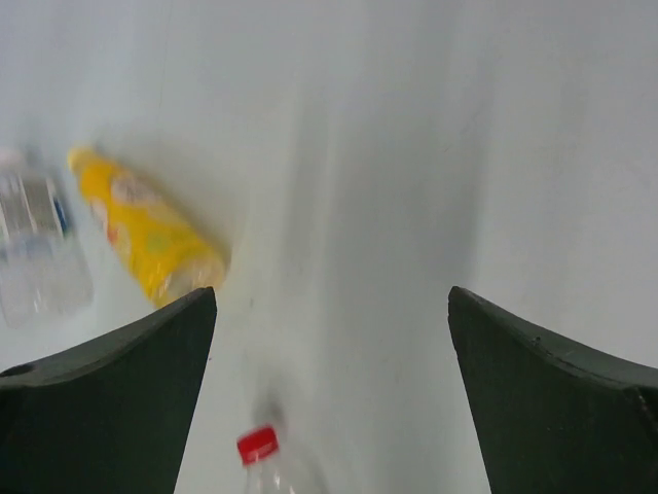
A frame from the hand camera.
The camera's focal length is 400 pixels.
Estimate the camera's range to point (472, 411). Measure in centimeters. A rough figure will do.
12 cm
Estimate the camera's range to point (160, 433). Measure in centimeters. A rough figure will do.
10 cm
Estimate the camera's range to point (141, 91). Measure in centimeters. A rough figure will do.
44 cm
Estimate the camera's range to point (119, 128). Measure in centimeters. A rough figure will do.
44 cm
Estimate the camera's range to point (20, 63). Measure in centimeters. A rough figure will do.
51 cm
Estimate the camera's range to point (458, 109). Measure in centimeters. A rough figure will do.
32 cm
